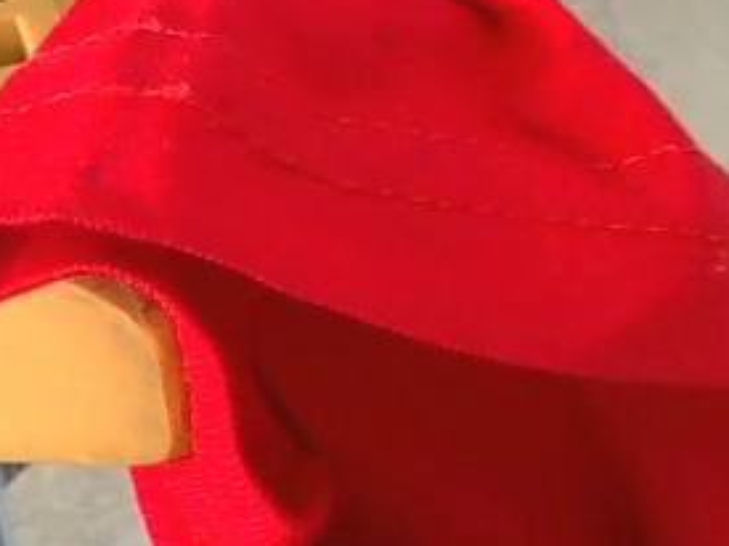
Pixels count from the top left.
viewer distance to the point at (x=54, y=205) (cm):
6
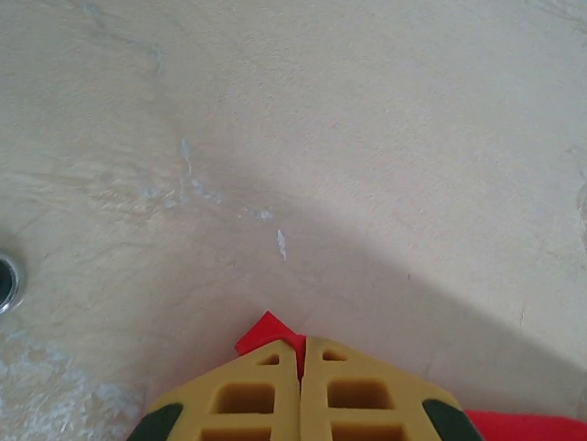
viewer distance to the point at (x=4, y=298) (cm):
15
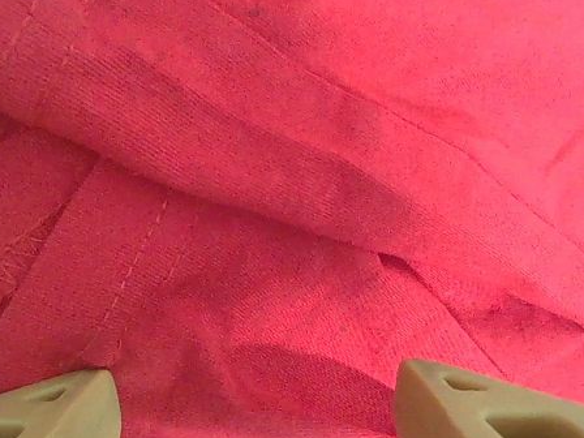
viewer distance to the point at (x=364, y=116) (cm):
10
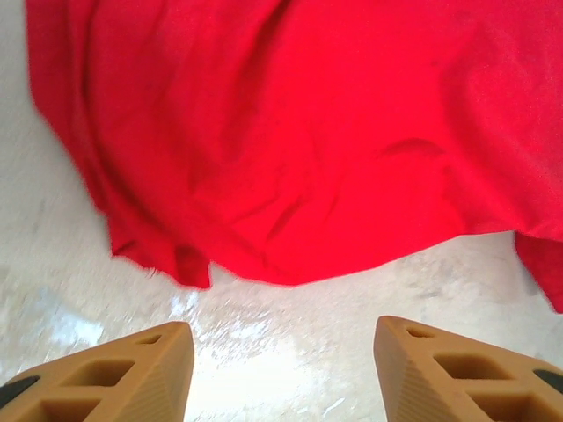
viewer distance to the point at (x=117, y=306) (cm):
17
